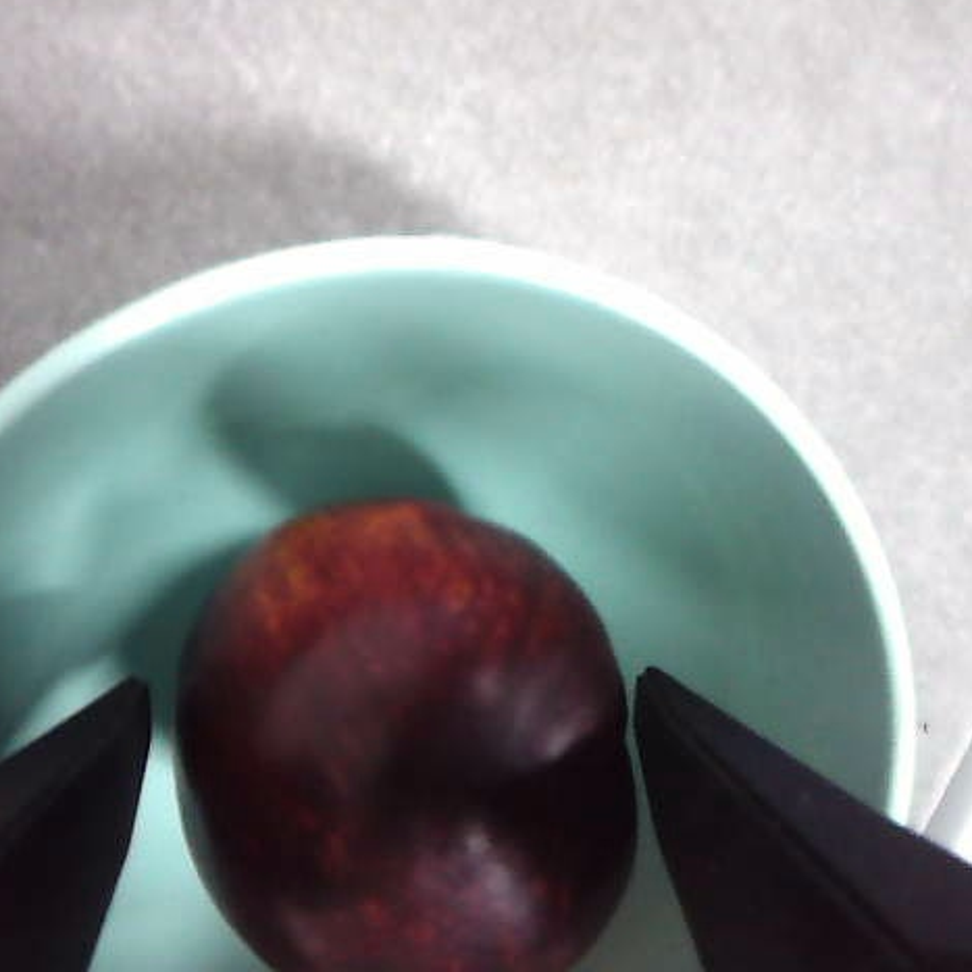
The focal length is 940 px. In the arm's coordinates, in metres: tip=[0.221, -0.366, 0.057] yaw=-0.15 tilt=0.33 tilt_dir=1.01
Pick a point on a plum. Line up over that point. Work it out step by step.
Plum: pixel (408, 737)
Where the gripper would land: (403, 700)
Error right in the picture ≈ -0.003 m
Error up in the picture ≈ 0.003 m
Picture right, in the arm's axes = (cos(yaw), sin(yaw)) = (cos(-0.15), sin(-0.15)) = (0.989, -0.149)
Picture up, in the arm's axes = (-sin(yaw), cos(yaw)) = (0.149, 0.989)
Move = error right · picture right + error up · picture up = -0.003 · (0.989, -0.149) + 0.003 · (0.149, 0.989) = (-0.003, 0.003) m
New position = tip + move = (0.221, -0.366) + (-0.003, 0.003) = (0.218, -0.363) m
Distance to move = √((-0.003)² + 0.003²) = 0.004 m
Lined up to begin with (within 0.02 m)? 0.004 < 0.02, so yes
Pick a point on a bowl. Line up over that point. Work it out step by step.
Bowl: pixel (28, 515)
Where the gripper would land: (403, 700)
Error right in the picture ≈ -0.046 m
Error up in the picture ≈ 0.025 m
Picture right, in the arm's axes = (cos(yaw), sin(yaw)) = (cos(-0.15), sin(-0.15)) = (0.989, -0.149)
Picture up, in the arm's axes = (-sin(yaw), cos(yaw)) = (0.149, 0.989)
Move = error right · picture right + error up · picture up = -0.046 · (0.989, -0.149) + 0.025 · (0.149, 0.989) = (-0.042, 0.032) m
New position = tip + move = (0.221, -0.366) + (-0.042, 0.032) = (0.179, -0.334) m
Distance to move = √((-0.042)² + 0.032²) = 0.053 m
Lined up to begin with (within 0.02 m)? 0.053 ≥ 0.02, so no
